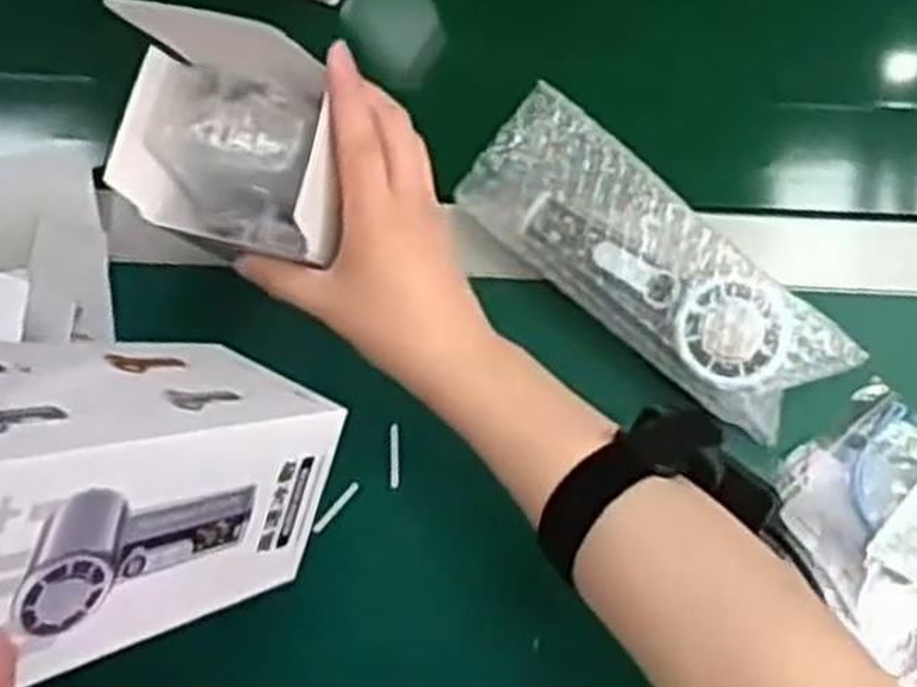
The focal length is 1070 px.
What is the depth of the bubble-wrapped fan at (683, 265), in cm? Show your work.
Edge pixels: (516, 108), (840, 375)
Real size ≈ 21.8 cm
Size in pixels = √((840 - 516)² + (375 - 108)²) = 420 px
Depth = focal length · real size / size in pixels = 1070 · 21.8 / 420 = 55.5 cm
